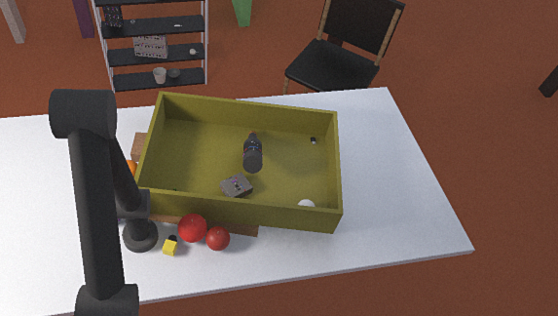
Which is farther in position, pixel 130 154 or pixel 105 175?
pixel 130 154

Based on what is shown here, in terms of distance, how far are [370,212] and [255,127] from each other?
0.48 metres

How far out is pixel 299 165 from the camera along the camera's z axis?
144.7 centimetres

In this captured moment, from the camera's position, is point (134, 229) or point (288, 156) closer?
point (134, 229)

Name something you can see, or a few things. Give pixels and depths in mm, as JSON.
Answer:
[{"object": "bottle", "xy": [252, 153], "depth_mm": 1277}, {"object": "box", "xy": [236, 186], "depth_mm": 1320}]

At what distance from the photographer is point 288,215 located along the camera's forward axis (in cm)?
123.0

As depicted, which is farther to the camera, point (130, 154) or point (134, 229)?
point (130, 154)

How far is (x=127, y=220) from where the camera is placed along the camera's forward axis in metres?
1.08

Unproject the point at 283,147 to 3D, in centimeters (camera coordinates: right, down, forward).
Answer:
(1.5, -3.5, 148.5)

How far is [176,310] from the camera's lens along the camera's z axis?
77.94 inches

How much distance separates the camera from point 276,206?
3.928 feet

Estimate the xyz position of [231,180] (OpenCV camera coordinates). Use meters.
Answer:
(-0.150, 0.072, 1.330)

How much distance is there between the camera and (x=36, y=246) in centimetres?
114.3

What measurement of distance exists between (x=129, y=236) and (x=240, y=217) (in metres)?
0.32

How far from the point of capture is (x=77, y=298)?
60.4cm

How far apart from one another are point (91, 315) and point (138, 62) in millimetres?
2304

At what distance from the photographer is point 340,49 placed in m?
2.62

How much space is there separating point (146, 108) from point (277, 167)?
522 millimetres
